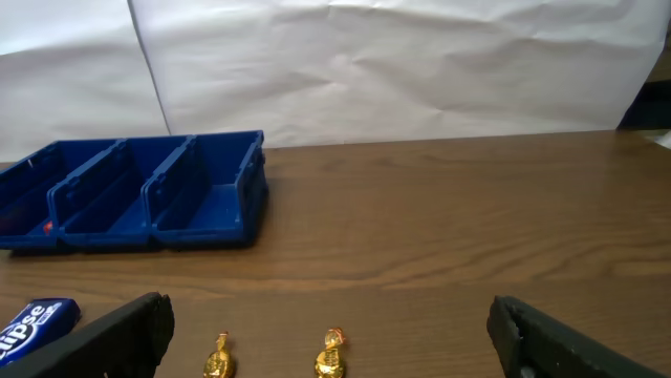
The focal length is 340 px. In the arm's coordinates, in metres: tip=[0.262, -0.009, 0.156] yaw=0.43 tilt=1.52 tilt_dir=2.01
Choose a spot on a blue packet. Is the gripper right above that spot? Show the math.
Blue packet: at (45, 321)
Where the gripper would land: below the picture
Error right in the picture ~ -0.249 m
Error up in the picture ~ 0.110 m
Picture right, in the arm's axes = (cos(yaw), sin(yaw)) = (cos(0.43), sin(0.43)) = (0.909, 0.417)
Picture up, in the arm's axes = (-sin(yaw), cos(yaw)) = (-0.417, 0.909)
Move = error right * picture right + error up * picture up = -0.249 * (0.909, 0.417) + 0.110 * (-0.417, 0.909) = (-0.272, -0.004) m
Goal = tip + move = (0.262, -0.009) + (-0.272, -0.004) = (-0.010, -0.013) m
Length of the move = sqrt((-0.272)**2 + (-0.004)**2) = 0.272 m
Lined up (within 0.02 m)? 0.272 >= 0.02, so no
